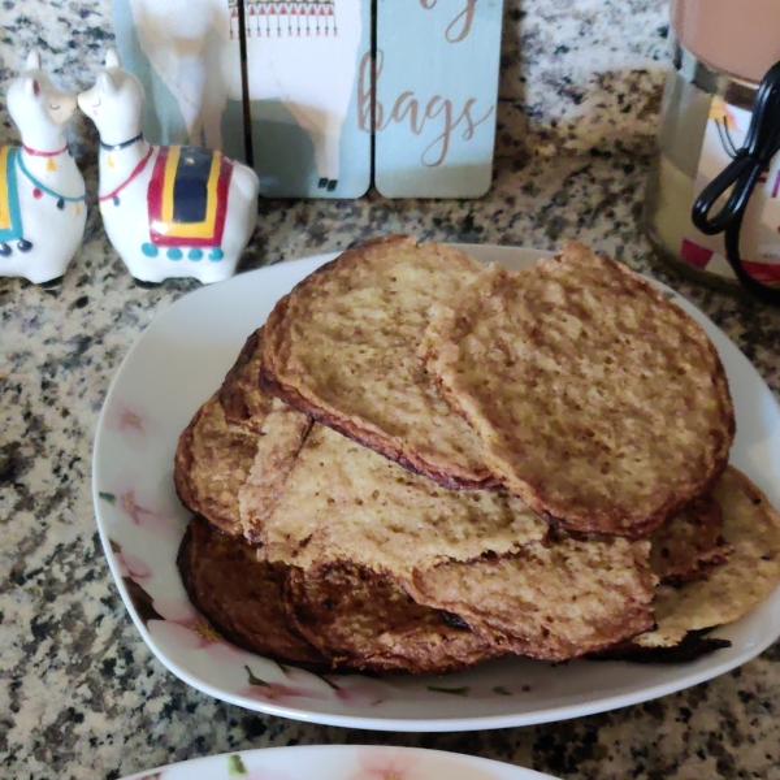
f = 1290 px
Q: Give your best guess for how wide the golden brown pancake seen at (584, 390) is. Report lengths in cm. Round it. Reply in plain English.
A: The golden brown pancake seen at (584, 390) is approximately 12 cm in width.
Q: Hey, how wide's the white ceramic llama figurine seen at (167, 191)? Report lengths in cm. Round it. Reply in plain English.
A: The physical width of the white ceramic llama figurine seen at (167, 191) comes out to 6 cm.
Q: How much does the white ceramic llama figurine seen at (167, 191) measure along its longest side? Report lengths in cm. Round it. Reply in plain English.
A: The longest visible dimension of the white ceramic llama figurine seen at (167, 191) is 11 cm.
